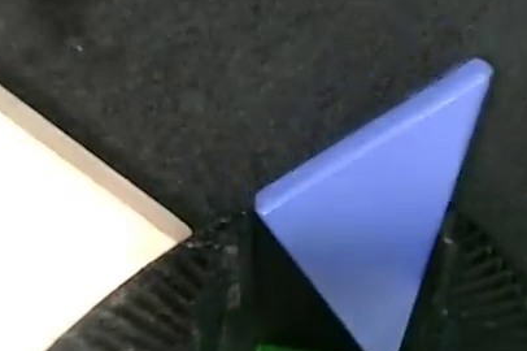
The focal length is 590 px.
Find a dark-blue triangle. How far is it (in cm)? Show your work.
Location: (357, 215)
Opposite edges: (294, 170), (442, 220)
Apparent size = √((442 − 294)² + (220 − 170)²) = 156 px
Real size ≈ 3.0 cm
Depth = focal length × real size ÷ apparent size = 590 × 3.0 ÷ 156 = 11.3 cm
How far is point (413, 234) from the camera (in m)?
0.116
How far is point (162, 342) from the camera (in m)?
0.092
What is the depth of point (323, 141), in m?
0.113
